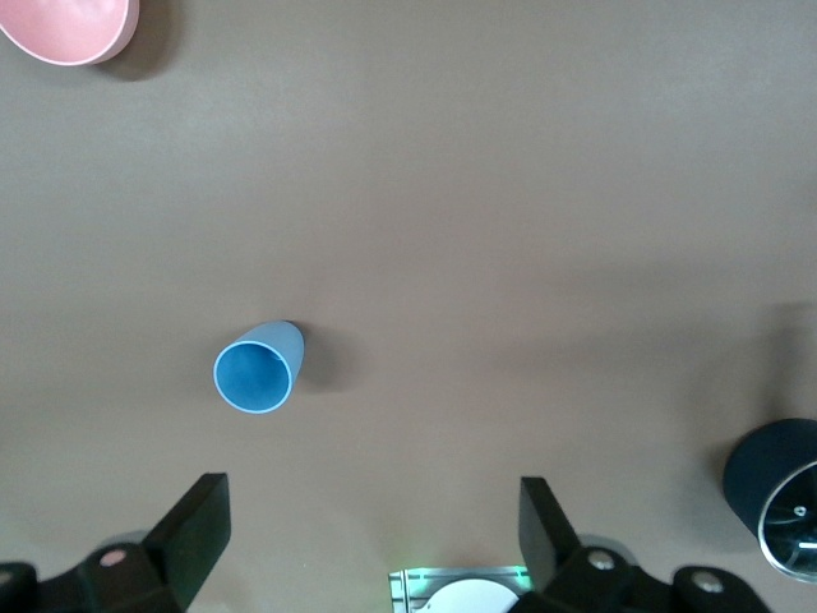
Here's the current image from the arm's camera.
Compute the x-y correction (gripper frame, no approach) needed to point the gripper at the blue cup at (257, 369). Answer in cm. Go 15.8 cm left and 5.4 cm down.
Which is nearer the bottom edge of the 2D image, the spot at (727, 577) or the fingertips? The spot at (727, 577) is closer to the bottom edge than the fingertips.
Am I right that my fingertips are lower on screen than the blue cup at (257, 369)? Yes.
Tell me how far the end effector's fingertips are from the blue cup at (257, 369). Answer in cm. The blue cup at (257, 369) is 42.1 cm away.
